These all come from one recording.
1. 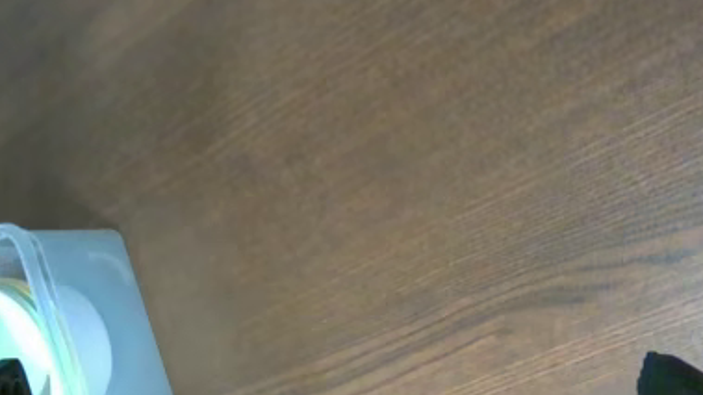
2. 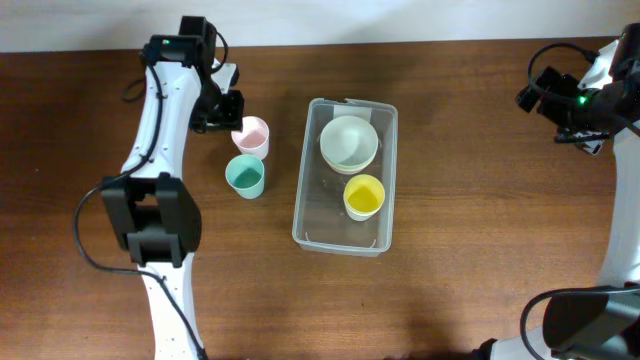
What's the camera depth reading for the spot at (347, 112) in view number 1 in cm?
36.3 cm

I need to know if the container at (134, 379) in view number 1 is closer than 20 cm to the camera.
no

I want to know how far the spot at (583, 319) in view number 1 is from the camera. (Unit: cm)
33.0 cm

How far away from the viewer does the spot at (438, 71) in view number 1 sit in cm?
34.7 cm

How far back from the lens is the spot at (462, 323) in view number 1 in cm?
34.8 cm

